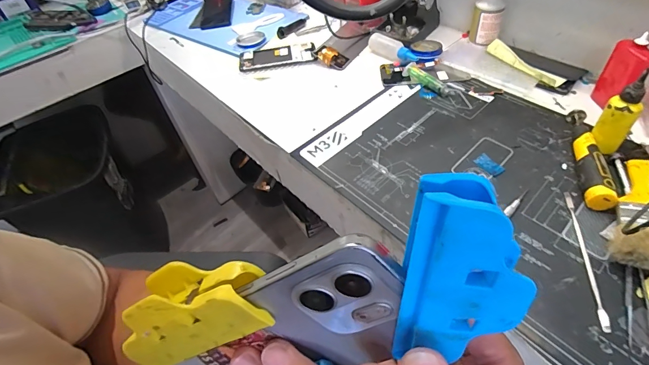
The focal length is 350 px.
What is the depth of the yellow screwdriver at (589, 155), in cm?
46.4
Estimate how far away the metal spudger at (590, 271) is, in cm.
38.2
